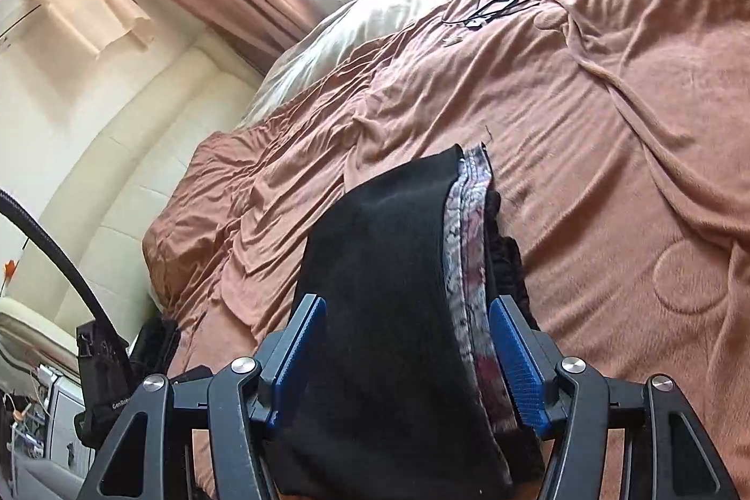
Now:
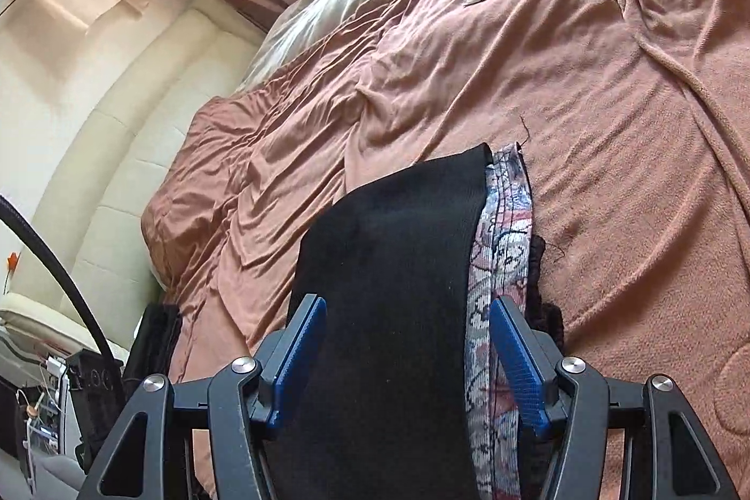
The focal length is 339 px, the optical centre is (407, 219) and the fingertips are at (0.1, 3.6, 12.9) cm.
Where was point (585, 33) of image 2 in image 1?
[537, 59]
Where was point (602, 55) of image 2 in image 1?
[549, 74]
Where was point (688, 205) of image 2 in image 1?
[610, 161]
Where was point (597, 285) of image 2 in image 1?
[542, 224]
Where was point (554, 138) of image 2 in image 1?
[510, 137]
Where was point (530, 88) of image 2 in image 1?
[494, 105]
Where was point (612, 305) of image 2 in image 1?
[554, 233]
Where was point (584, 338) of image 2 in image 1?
[537, 262]
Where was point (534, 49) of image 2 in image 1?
[497, 76]
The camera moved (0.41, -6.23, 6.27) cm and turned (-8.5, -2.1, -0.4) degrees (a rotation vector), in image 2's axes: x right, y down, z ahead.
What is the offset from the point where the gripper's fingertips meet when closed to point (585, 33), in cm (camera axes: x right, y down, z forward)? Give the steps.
Same point in image 1: (537, 59)
Lens distortion: too large to triangulate
Depth by eye ≈ 22.9 cm
Right of the camera ≈ 15.4 cm
Down from the camera ≈ -16.1 cm
From the fingertips = (right, down, depth) − fingertips = (15.4, -16.1, 22.9) − (0.1, 3.6, 12.9) = (15.3, -19.7, 10.0) cm
Would closing now pinch that exact spot? no
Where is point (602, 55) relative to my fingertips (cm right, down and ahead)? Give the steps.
Same point in image 1: (549, 74)
Lens distortion: too large to triangulate
Depth by eye ≈ 21.2 cm
Right of the camera ≈ 15.5 cm
Down from the camera ≈ -13.0 cm
From the fingertips = (right, down, depth) − fingertips = (15.5, -13.0, 21.2) − (0.1, 3.6, 12.9) = (15.4, -16.6, 8.3) cm
Would closing now pinch that exact spot? no
